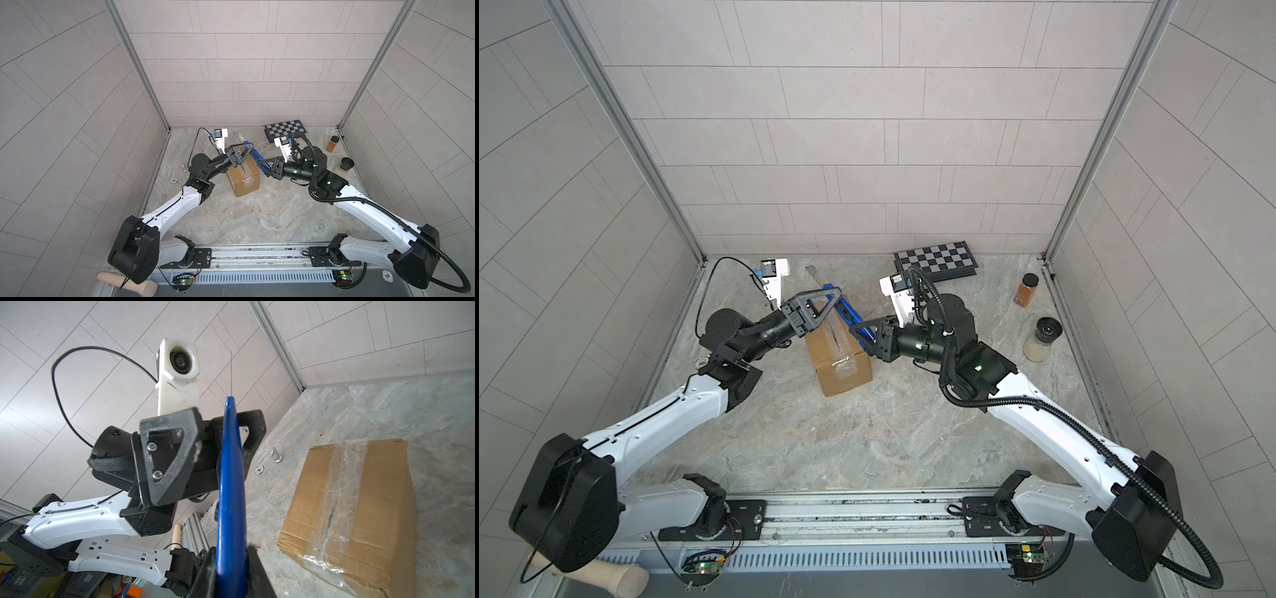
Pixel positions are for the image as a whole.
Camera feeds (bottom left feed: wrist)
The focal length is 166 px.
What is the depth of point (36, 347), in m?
0.465
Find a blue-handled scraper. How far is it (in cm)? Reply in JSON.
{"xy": [231, 468], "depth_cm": 8.9}
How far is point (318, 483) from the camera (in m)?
0.264
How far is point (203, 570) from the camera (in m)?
0.067
